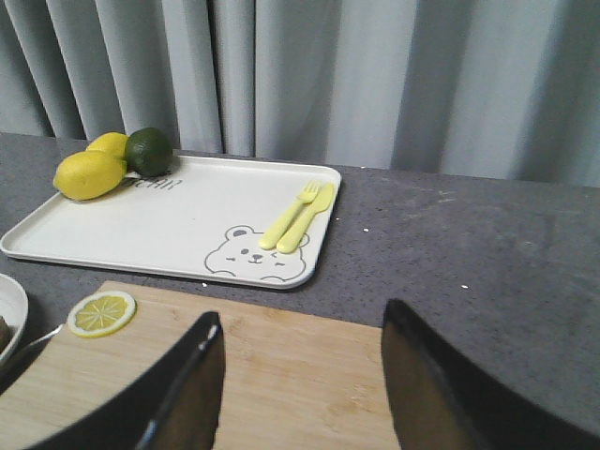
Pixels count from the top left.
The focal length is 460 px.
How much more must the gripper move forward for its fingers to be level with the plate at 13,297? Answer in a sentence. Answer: Projected onto the approach axis, the distance from the fingertips to the plate at 13,297 comes to 28.7 cm.
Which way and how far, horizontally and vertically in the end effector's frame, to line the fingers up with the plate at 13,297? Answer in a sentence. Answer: Move the gripper 27.5 cm to the left and 15.9 cm down.
